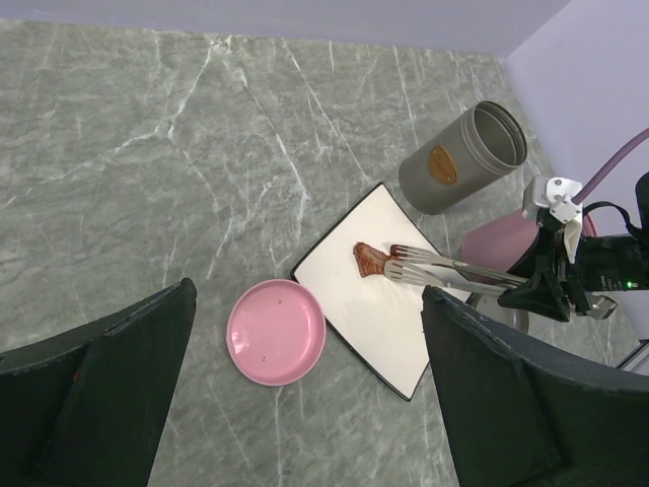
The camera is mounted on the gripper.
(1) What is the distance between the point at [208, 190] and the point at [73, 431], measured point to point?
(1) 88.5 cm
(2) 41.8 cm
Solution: 2
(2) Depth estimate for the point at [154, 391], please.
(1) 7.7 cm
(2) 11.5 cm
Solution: 2
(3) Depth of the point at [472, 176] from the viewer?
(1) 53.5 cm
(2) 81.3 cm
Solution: 1
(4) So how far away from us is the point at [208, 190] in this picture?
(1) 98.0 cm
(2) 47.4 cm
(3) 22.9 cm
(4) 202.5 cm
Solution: 2
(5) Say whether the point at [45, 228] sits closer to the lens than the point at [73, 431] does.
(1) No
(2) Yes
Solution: 1
